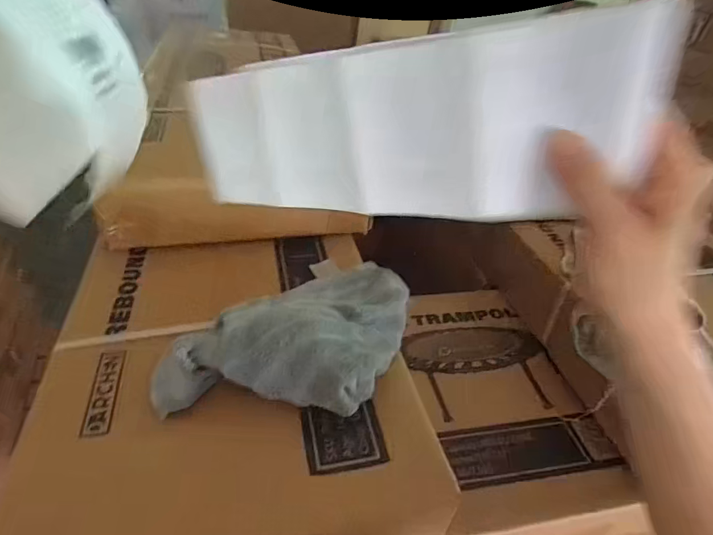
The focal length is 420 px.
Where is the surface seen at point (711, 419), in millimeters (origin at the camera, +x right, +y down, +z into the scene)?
(201, 86, 246)

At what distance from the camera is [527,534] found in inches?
17.45

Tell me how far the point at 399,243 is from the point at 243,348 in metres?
0.572

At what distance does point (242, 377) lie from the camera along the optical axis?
0.337 meters

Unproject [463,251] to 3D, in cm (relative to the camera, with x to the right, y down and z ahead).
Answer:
(19.2, -2.9, 77.0)

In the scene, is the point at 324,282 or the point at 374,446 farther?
the point at 324,282

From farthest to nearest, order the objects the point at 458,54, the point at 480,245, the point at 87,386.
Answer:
the point at 480,245
the point at 87,386
the point at 458,54

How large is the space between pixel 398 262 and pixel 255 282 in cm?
43.6

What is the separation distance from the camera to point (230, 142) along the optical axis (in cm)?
35.2

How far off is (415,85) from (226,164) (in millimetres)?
188

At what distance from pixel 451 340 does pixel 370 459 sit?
27.8cm

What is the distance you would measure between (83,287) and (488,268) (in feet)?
1.928

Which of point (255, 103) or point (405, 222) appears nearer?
point (255, 103)

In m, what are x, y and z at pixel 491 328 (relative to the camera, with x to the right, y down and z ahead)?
(0.185, 0.084, 0.588)

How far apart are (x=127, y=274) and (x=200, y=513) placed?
10.81 inches

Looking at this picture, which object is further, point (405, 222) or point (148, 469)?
point (405, 222)

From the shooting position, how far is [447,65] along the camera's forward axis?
0.235m

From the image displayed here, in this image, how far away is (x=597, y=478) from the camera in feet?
1.812

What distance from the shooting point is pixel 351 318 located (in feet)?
1.343

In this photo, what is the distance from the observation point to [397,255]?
0.873 meters

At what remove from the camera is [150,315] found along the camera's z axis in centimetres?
43.3

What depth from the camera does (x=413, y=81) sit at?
0.250 meters

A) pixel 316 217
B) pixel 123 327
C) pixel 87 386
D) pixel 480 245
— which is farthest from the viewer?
pixel 480 245
